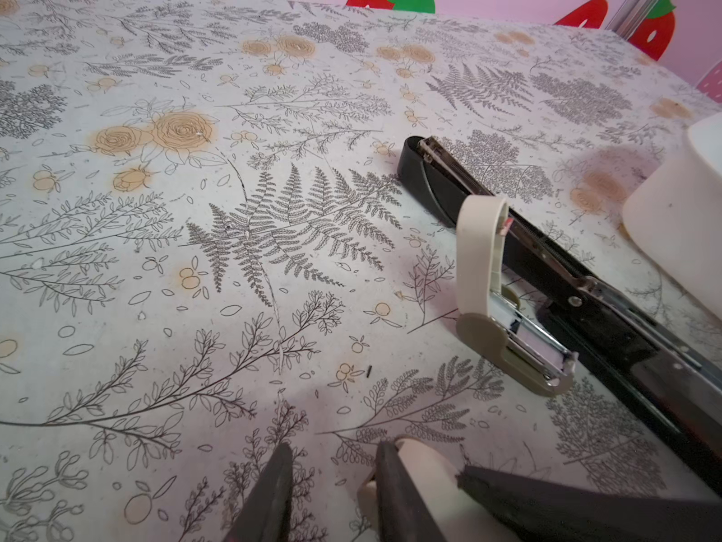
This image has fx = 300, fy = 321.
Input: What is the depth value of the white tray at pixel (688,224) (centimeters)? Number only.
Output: 22.6
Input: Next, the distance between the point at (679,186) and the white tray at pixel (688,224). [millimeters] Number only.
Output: 25
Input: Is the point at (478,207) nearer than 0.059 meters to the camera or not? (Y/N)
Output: N
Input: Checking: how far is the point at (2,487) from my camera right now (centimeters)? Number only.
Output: 9.6
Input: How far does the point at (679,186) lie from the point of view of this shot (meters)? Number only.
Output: 0.227
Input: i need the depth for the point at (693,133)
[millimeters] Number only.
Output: 231
